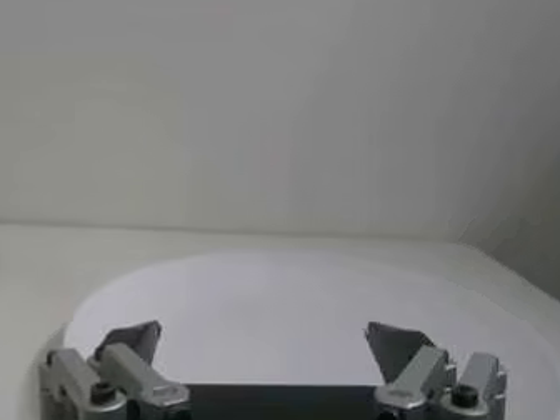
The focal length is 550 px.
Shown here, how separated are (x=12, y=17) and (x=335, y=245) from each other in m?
0.47

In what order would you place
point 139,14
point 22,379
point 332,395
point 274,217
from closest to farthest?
point 332,395 < point 22,379 < point 139,14 < point 274,217

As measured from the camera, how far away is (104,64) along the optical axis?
637 mm

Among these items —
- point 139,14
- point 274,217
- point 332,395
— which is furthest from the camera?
point 274,217

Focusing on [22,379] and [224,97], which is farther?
[224,97]

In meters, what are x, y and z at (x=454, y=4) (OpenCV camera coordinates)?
(0.204, -0.243, 0.665)

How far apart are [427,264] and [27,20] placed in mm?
536

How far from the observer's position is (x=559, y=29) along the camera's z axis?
0.69 meters

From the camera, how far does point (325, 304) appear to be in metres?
0.46

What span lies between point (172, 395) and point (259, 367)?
0.22 m

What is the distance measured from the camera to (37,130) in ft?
2.12

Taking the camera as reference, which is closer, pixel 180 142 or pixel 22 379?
pixel 22 379

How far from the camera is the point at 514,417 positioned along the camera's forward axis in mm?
312

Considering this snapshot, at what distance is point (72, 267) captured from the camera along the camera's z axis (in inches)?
20.53

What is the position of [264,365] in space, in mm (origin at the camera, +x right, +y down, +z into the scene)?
(-11, 101, 359)

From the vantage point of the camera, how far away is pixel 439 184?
2.354ft

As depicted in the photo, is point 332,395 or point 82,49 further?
point 82,49

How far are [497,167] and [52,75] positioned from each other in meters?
0.56

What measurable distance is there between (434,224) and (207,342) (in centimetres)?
43.4

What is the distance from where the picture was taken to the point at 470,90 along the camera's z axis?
69.3 centimetres

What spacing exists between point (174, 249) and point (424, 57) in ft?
1.23

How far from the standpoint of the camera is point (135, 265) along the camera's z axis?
0.54m

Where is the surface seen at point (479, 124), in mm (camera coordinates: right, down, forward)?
(245, -107, 705)
